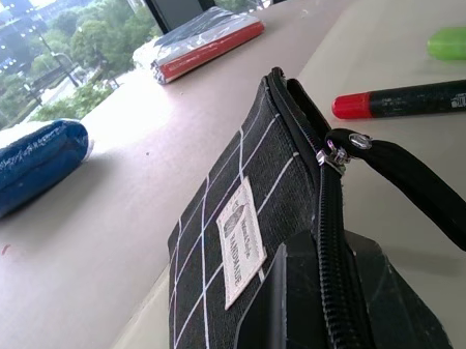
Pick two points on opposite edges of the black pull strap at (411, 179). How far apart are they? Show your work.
Real size ≈ 1.0 cm
Opposite edges: (402, 191), (425, 164)
Size in pixels = √((425 − 402)² + (191 − 164)²) = 35 px
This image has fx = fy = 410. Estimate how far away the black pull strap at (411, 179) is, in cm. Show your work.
Depth = focal length × real size / size in pixels = 410 × 1.0 / 35 = 11.7 cm
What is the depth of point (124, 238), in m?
0.294
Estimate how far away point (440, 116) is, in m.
0.249
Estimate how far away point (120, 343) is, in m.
0.218
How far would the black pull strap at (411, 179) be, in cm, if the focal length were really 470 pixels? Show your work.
Depth = focal length × real size / size in pixels = 470 × 1.0 / 35 = 13.4 cm
